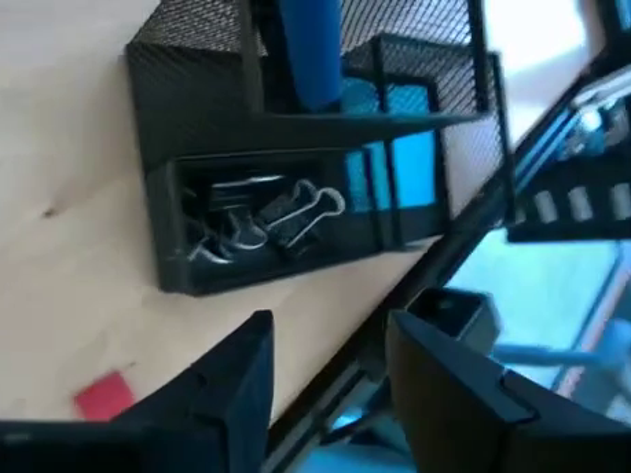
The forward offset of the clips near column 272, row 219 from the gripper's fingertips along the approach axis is 110 mm.
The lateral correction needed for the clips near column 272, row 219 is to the left.
